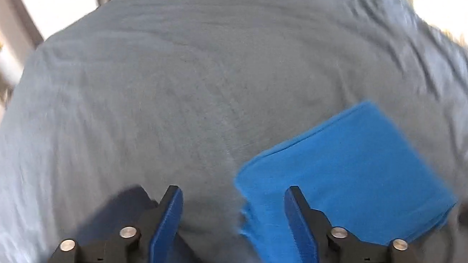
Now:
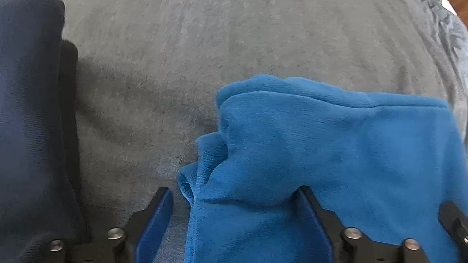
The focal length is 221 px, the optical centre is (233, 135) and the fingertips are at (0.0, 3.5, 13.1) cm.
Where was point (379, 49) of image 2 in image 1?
[316, 80]
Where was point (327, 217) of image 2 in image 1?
[314, 216]
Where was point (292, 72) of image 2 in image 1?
[270, 146]
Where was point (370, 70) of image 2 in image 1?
[317, 102]
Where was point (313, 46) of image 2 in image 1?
[274, 119]
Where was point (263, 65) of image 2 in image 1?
[253, 152]
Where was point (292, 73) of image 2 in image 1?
[270, 145]
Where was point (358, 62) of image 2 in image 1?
[306, 104]
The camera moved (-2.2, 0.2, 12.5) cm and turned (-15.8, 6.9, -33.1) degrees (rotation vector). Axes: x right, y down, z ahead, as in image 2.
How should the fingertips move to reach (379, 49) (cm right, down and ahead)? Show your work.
Match in image 1: (316, 80)
Lens distortion: too large to triangulate
Depth ≈ 20.9 cm
Right of the camera ≈ 17.6 cm
Down from the camera ≈ -10.3 cm
From the fingertips = (right, down, depth) - fingertips = (17.6, -10.3, 20.9) - (0.0, 3.5, 13.1) = (17.6, -13.8, 7.8) cm
Between the fingers? no
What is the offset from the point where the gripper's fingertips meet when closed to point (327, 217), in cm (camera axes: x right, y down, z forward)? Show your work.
Match in image 1: (314, 216)
Lens distortion: significant, but it mostly cancels in the depth
With the camera's turn undone = (314, 216) rotated by (15.8, -6.9, 33.1) degrees = (246, 174)
Parallax in x = 246 - 327 = -81 px
Pixels from centre = 246 - 233 = 13 px
Depth = (focal length × move right - pixels from centre × move ahead) / parallax = (221 × (-2.2) - 13 × 12.5) / (-81) = (-486.2 - 162.5) / (-81) = -648.7 / (-81) = 8.0 cm
Right of the camera ≈ 3.8 cm
Down from the camera ≈ 3.4 cm
From the fingertips = (right, down, depth) - fingertips = (3.8, 3.4, 8.0) - (0.0, 3.5, 13.1) = (3.8, -0.1, -5.1) cm
Between the fingers? maybe
